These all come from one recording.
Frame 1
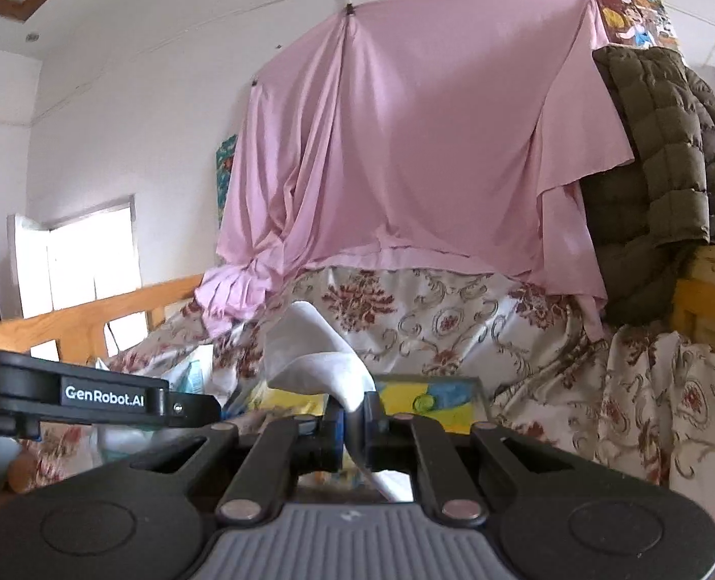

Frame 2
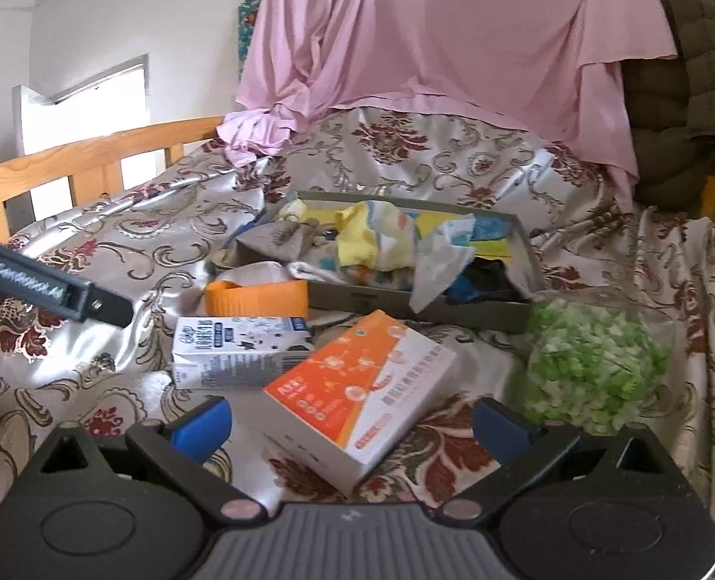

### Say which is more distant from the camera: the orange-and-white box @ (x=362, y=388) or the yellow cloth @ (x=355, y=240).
The yellow cloth

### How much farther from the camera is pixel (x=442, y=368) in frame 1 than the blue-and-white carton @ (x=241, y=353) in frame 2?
32.4 cm

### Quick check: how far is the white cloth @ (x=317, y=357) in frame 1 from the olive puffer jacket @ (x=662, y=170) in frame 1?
Around 73.3 cm

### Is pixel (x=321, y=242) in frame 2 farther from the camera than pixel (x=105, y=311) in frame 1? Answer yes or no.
No

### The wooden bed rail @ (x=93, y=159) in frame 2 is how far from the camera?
Around 51.3 cm

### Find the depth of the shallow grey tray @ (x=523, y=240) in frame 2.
Around 47.9 cm

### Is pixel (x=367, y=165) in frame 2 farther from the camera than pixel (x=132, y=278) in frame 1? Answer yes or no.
No

